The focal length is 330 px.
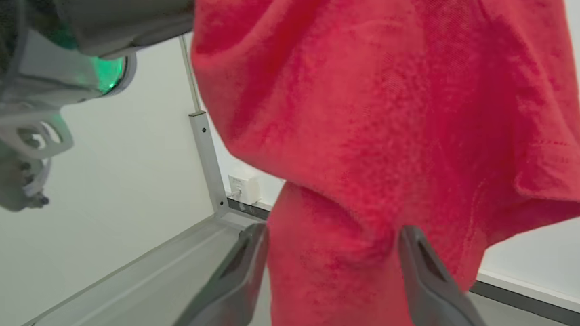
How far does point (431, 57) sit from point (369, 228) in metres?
0.066

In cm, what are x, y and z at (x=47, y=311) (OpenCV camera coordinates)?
(-49.7, 30.4, 70.0)

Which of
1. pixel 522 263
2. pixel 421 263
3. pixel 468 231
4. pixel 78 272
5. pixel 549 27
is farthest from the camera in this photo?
pixel 78 272

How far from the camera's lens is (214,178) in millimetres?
988

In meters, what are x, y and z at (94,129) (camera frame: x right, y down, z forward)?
(-0.401, -0.065, 0.759)

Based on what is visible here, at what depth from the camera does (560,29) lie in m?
0.108

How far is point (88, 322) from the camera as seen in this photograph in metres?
0.765

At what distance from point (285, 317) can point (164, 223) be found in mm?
833

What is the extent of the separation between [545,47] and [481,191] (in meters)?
0.057

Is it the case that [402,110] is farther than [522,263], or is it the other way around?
[522,263]

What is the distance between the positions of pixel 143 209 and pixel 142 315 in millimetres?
251

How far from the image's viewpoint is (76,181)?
0.735 meters

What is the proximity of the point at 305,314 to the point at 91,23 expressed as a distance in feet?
0.403

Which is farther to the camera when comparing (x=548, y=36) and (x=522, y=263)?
(x=522, y=263)

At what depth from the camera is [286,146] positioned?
0.393ft

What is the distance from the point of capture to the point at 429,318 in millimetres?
74

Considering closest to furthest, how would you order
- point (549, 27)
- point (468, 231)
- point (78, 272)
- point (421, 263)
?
1. point (421, 263)
2. point (549, 27)
3. point (468, 231)
4. point (78, 272)

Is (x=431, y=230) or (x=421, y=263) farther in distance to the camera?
(x=431, y=230)

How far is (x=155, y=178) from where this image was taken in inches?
34.34

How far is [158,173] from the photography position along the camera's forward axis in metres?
0.877

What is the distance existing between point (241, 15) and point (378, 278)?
0.104m

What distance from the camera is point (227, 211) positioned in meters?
1.030

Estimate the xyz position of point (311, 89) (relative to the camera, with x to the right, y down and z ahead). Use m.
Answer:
(0.007, -0.025, 0.119)
